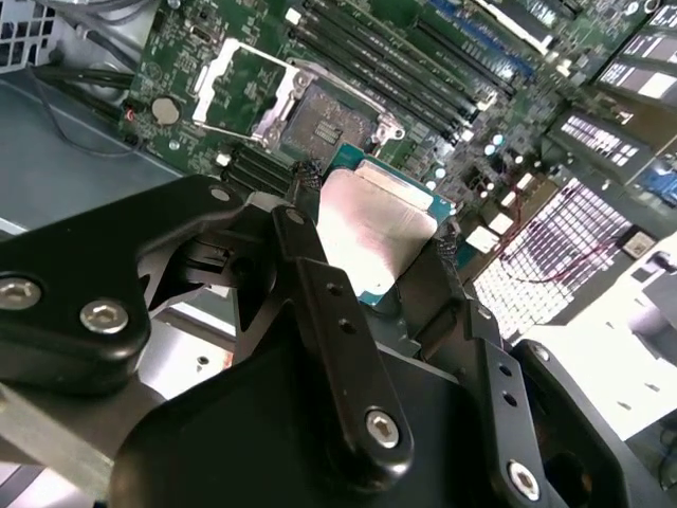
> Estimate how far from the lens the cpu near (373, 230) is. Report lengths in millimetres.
about 148 mm
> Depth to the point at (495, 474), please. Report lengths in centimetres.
about 6.5 cm
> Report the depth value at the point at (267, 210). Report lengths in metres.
about 0.118 m
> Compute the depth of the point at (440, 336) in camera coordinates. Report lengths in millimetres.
about 123 mm
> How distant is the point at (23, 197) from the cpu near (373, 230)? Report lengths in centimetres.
about 19.8 cm
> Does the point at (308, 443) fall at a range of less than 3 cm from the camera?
no
